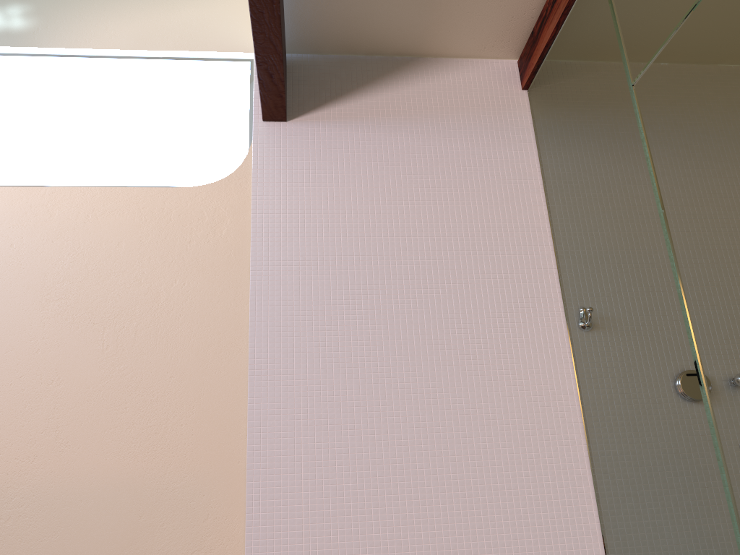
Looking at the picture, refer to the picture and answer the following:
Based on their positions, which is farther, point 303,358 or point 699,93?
point 303,358

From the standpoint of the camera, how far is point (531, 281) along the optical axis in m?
2.23

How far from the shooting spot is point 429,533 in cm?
193

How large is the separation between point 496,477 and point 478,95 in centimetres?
146

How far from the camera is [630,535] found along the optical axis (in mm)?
1792

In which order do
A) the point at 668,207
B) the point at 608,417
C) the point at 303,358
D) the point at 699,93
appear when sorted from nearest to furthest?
the point at 699,93 → the point at 668,207 → the point at 608,417 → the point at 303,358

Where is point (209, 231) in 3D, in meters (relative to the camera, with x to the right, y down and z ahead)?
(-0.55, -0.25, 2.20)

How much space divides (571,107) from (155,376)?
1611 mm

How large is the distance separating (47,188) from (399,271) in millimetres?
1244

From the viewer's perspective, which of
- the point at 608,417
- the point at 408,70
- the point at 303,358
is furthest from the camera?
the point at 408,70

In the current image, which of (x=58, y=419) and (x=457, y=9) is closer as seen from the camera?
(x=58, y=419)

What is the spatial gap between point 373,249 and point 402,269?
0.12 metres

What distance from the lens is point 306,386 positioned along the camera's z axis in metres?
2.03

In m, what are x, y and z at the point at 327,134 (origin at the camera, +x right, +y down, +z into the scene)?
(-0.16, -0.63, 2.39)

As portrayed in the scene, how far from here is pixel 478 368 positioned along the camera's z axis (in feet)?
6.90

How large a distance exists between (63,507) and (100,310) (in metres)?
0.61

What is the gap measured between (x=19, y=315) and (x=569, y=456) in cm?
180

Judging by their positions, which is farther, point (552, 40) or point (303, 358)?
point (552, 40)

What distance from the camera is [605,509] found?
6.34 ft

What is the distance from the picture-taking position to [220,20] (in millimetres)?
2565

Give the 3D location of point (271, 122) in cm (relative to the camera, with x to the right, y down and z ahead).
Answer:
(-37, -67, 239)

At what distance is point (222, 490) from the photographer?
6.29ft

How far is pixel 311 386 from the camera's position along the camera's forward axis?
2.03 m
